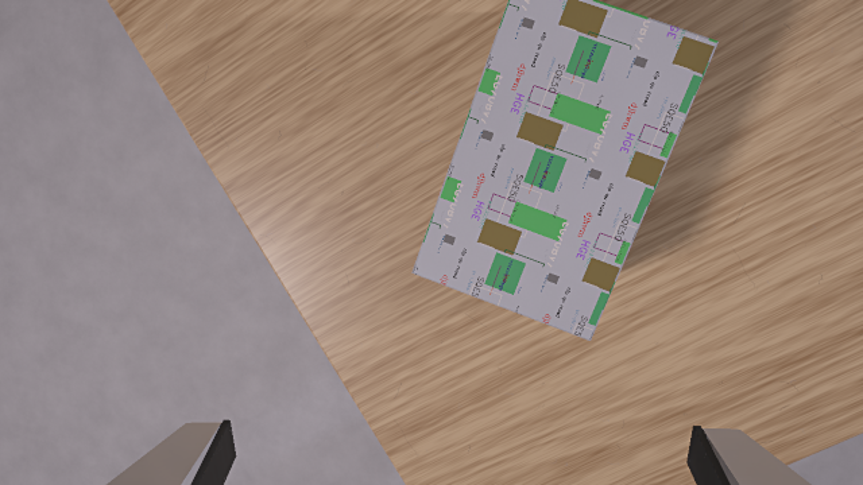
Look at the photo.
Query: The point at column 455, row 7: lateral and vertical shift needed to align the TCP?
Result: left 0.1 inches and up 1.9 inches
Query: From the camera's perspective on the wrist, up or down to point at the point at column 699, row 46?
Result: up
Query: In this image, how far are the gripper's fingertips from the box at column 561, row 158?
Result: roughly 7.8 inches
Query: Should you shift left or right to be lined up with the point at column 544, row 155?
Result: right
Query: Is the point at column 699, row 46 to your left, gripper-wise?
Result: no
